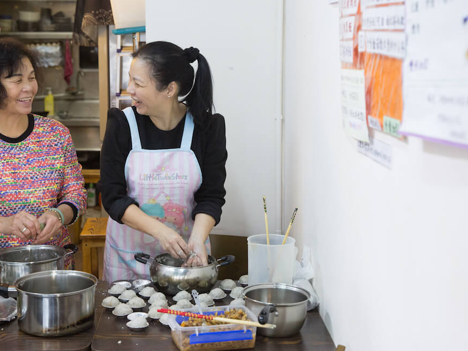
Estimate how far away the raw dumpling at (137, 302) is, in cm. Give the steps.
Endpoints: (126, 303), (146, 303)
Real size ≈ 5.7 cm
Size in pixels = 146 − 126 = 20 px
Focal length ≈ 550 px
Distance from the camera = focal length × real size / size in pixels = 550 × 5.7 / 20 = 156.8 cm
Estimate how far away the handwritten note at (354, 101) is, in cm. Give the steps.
Endpoints: (351, 69), (357, 140)
Real size ≈ 16.2 cm
Size in pixels = √((357 − 351)² + (140 − 69)²) = 71 px
Distance from the camera = focal length × real size / size in pixels = 550 × 16.2 / 71 = 125.5 cm
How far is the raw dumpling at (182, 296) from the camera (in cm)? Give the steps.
Endpoints: (172, 298), (192, 297)
Real size ≈ 5.9 cm
Size in pixels = √((192 − 172)² + (298 − 297)²) = 20 px
Distance from the camera = focal length × real size / size in pixels = 550 × 5.9 / 20 = 162.2 cm
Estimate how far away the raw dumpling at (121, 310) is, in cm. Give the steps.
Endpoints: (112, 311), (132, 311)
Real size ≈ 6.0 cm
Size in pixels = 132 − 112 = 20 px
Distance from the camera = focal length × real size / size in pixels = 550 × 6.0 / 20 = 165.0 cm
